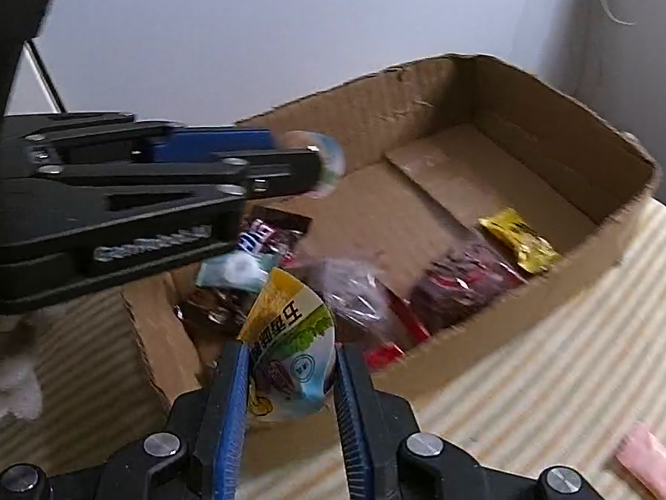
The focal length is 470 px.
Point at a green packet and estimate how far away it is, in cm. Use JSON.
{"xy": [289, 325], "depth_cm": 12.0}
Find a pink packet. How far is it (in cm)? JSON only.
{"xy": [642, 451], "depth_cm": 14.3}
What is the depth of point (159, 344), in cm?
18.4
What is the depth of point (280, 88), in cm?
32.9
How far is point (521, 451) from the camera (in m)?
0.17
